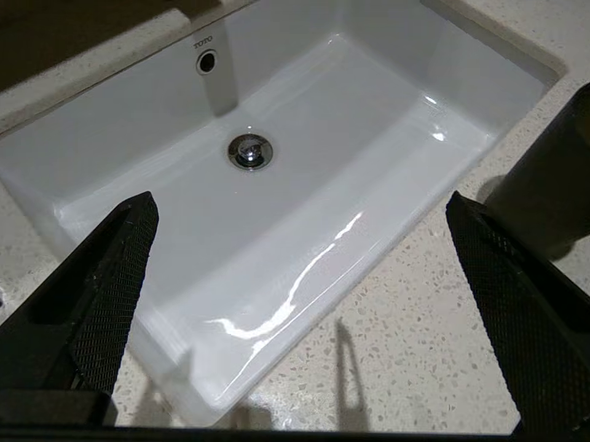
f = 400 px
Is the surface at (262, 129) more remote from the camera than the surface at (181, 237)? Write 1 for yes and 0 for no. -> 1
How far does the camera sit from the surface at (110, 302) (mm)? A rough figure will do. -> 85 millimetres
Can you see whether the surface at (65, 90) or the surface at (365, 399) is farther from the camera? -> the surface at (65, 90)
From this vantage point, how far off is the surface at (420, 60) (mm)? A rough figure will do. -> 524 millimetres
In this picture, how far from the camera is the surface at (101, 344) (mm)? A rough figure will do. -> 80 millimetres
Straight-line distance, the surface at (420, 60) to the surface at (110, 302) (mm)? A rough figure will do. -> 532 millimetres
